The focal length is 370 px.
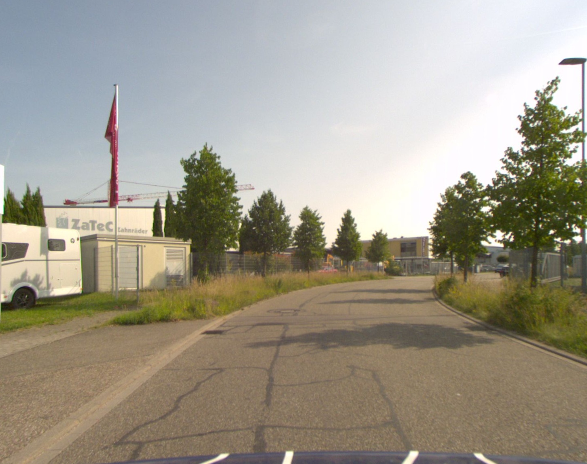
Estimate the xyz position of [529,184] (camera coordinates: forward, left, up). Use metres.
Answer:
(9.73, -6.11, 1.19)

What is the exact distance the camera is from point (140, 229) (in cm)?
4595

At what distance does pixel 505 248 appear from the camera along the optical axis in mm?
9373

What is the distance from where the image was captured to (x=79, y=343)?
24.3ft

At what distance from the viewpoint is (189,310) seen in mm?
11069

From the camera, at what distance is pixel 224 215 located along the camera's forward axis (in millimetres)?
12556

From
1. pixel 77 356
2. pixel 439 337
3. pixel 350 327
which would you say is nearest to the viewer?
pixel 77 356

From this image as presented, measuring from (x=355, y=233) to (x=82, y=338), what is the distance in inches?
1122

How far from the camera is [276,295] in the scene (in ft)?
58.8

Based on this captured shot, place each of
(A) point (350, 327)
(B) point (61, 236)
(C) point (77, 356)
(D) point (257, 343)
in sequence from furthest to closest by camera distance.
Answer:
(B) point (61, 236) > (A) point (350, 327) > (D) point (257, 343) > (C) point (77, 356)

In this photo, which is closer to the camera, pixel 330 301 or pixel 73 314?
pixel 73 314

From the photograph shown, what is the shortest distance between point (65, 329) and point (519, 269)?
2216cm

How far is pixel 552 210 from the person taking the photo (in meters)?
8.58

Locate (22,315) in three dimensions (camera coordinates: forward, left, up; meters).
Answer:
(10.85, 8.17, -2.53)

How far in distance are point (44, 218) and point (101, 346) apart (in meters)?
13.6

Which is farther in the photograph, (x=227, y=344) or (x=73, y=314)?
(x=73, y=314)

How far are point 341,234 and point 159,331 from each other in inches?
1055

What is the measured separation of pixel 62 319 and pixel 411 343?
9.20 metres

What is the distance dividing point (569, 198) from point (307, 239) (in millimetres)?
20343

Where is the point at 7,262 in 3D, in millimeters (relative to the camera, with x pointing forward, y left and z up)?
(11151, 8747, -949)

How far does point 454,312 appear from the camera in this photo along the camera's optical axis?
12.1 meters

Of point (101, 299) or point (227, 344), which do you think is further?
point (101, 299)

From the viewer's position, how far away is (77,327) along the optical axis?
9.13 m
